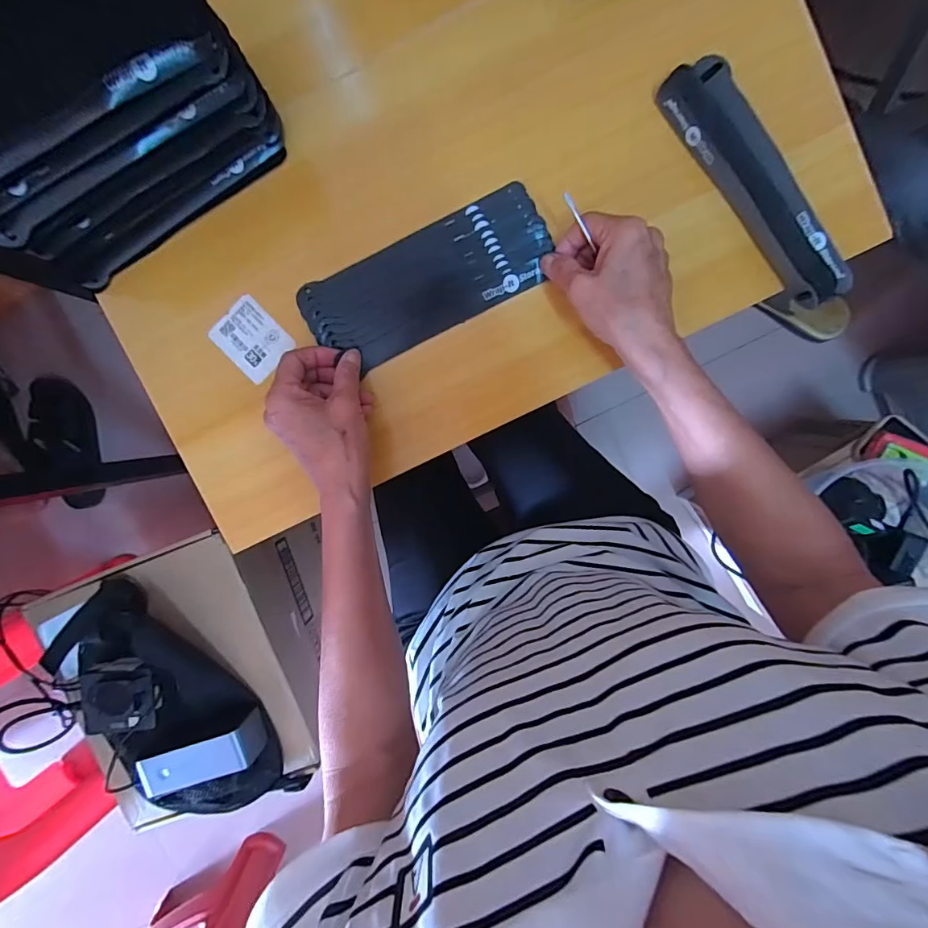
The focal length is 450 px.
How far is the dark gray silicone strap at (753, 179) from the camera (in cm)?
33.8
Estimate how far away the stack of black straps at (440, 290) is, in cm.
36.2
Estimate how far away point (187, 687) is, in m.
0.503
